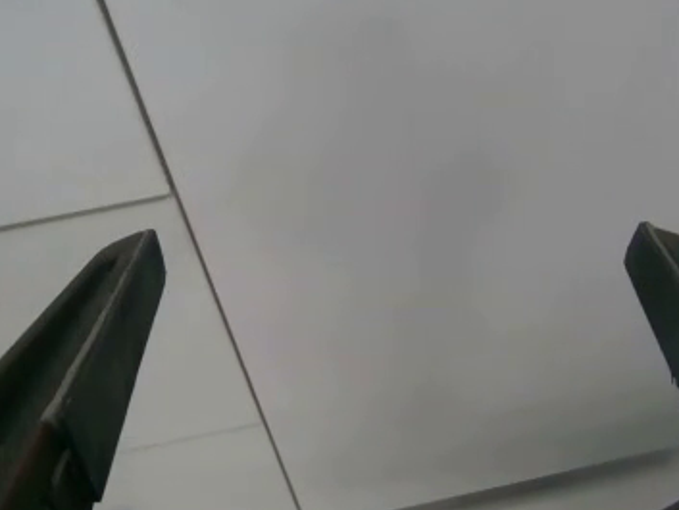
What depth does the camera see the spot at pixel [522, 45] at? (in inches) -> 11 inches
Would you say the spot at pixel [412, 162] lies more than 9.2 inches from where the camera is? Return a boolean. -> True
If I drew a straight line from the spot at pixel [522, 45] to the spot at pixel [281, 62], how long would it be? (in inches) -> 4 inches
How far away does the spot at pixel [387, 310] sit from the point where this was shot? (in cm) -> 39 centimetres
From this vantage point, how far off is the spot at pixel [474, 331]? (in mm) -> 424 millimetres
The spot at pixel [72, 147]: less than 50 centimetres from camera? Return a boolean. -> True
